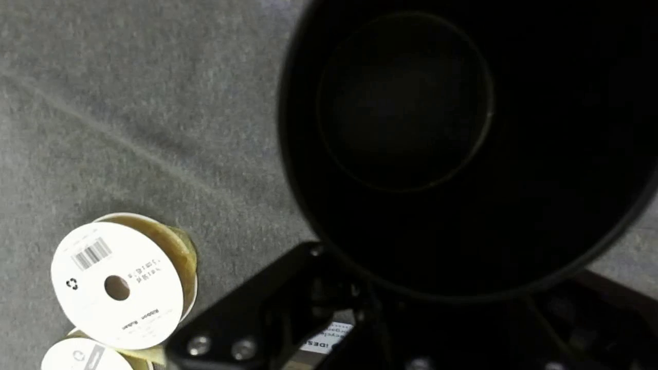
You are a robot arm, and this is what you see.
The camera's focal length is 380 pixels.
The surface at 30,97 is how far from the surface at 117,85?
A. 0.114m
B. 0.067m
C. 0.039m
B. 0.067m
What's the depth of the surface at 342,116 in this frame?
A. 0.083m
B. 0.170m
B. 0.170m
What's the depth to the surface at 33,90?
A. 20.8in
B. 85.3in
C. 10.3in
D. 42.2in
C. 10.3in
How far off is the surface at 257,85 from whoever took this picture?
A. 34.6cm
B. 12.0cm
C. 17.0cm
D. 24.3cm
D. 24.3cm
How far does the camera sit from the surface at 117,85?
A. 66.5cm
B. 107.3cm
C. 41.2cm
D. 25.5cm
D. 25.5cm
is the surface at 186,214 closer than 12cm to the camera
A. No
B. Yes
A. No
